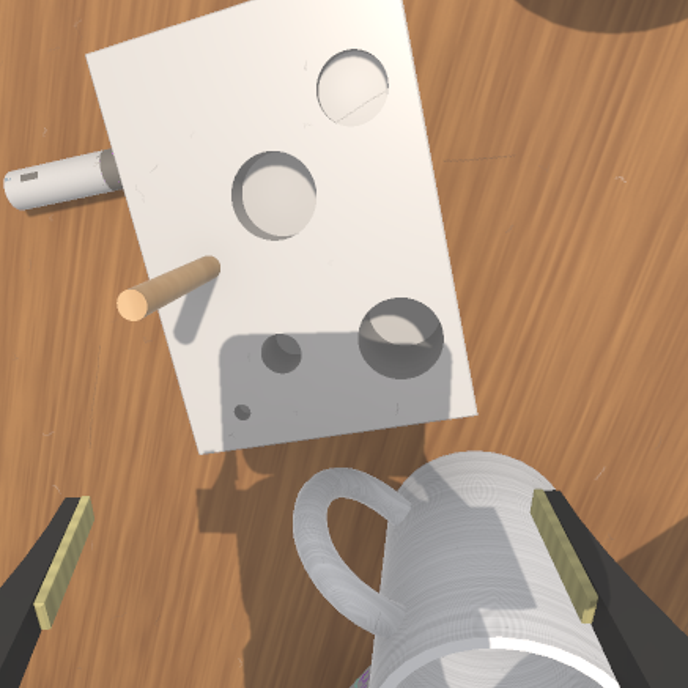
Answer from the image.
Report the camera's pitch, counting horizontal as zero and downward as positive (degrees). Around 73 degrees
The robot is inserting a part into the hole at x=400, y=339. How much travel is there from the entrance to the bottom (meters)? Around 0.037 m
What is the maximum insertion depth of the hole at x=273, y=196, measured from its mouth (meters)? Around 0.011 m
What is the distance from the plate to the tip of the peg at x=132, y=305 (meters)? Around 0.053 m
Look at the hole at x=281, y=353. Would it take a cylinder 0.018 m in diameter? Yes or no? No
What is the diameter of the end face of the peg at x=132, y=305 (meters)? Around 0.007 m
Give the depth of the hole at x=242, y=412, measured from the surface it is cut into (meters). Around 0.006 m
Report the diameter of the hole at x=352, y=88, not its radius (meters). Around 0.019 m
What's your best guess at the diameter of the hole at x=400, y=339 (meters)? Around 0.024 m
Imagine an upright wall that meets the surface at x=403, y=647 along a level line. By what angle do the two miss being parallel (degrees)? Around 0 degrees
